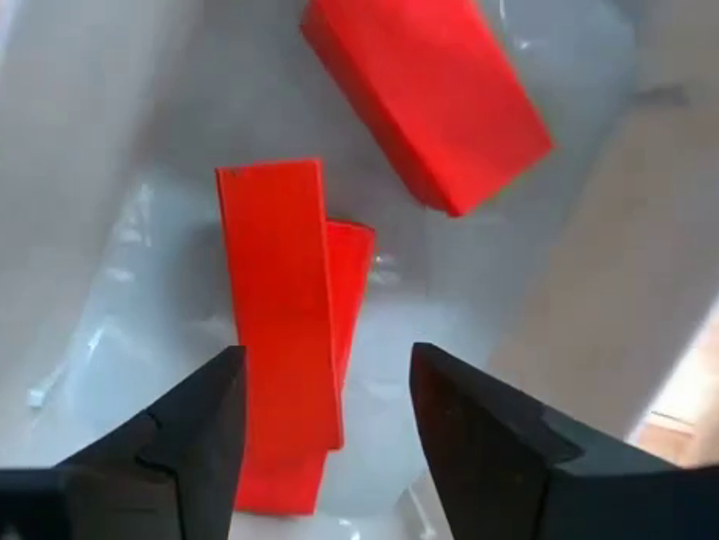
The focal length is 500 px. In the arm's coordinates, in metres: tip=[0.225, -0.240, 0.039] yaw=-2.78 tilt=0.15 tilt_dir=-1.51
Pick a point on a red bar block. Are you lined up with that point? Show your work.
Red bar block: pixel (409, 53)
Where the gripper would land: (326, 337)
Gap right in the picture ≈ 0.018 m
Gap up in the picture ≈ 0.067 m
Picture right, in the arm's axes = (cos(yaw), sin(yaw)) = (cos(-2.78), sin(-2.78)) = (-0.935, -0.354)
Picture up, in the arm's axes = (-sin(yaw), cos(yaw)) = (0.354, -0.935)
Move = gap right × picture right + gap up × picture up = 0.018 × (-0.935, -0.354) + 0.067 × (0.354, -0.935) = (0.007, -0.069) m
Goal = tip + move = (0.225, -0.240) + (0.007, -0.069) = (0.232, -0.309) m
Length of the move = √(0.007² + (-0.069)²) = 0.069 m
Lined up (within 0.02 m)? 0.069 ≥ 0.02, so no
